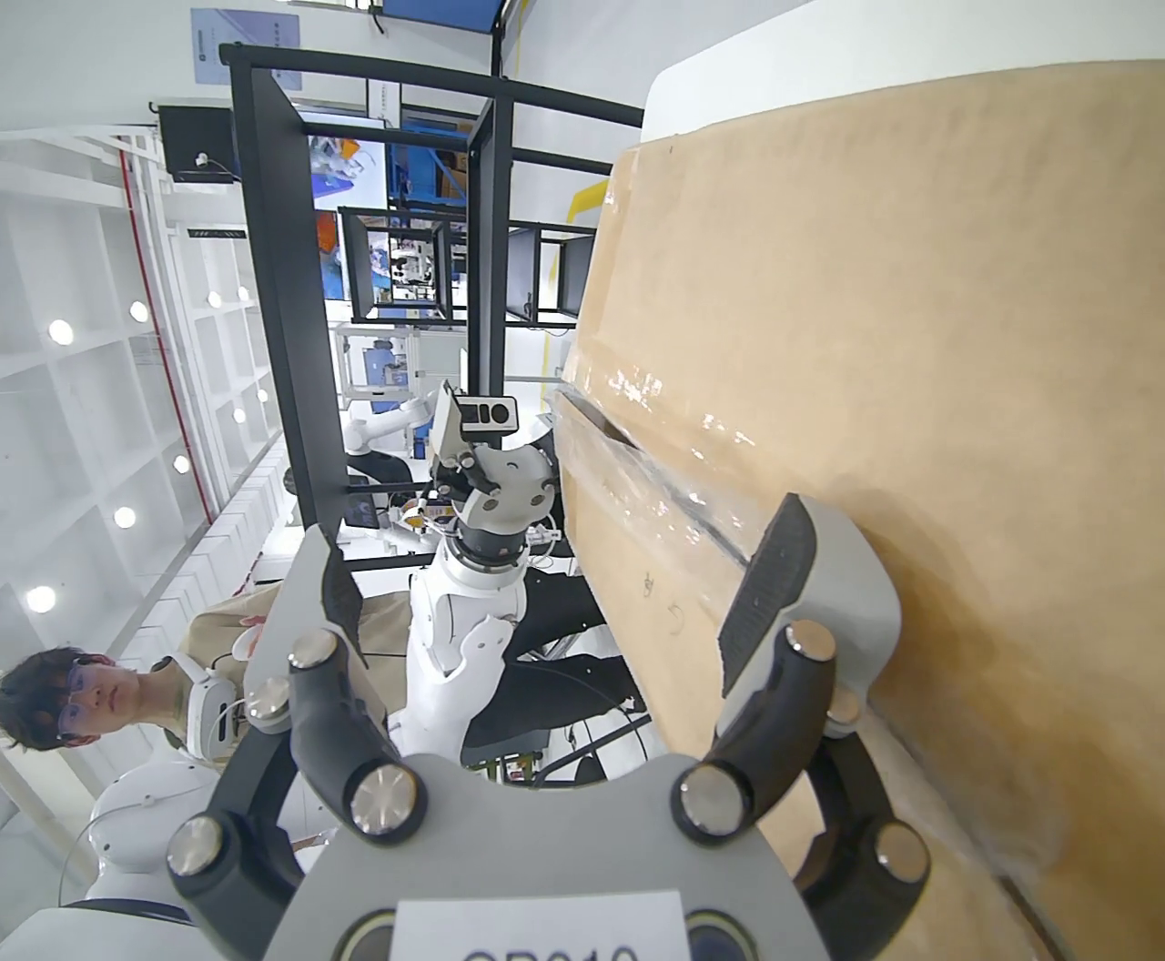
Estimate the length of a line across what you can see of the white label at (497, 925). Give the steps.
True span ~ 3.0 cm
Edge pixels: (395, 925), (684, 925)
Apparent span = 684 - 395 = 289 px
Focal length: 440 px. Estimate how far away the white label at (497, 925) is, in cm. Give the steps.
Depth = focal length * true span / apparent span = 440 * 3.0 / 289 = 4.6 cm
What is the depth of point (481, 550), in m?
0.359
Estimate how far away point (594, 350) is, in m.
0.244
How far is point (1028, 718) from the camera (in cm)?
6.7
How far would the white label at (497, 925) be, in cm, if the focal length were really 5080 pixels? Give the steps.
Depth = focal length * true span / apparent span = 5080 * 3.0 / 289 = 52.7 cm
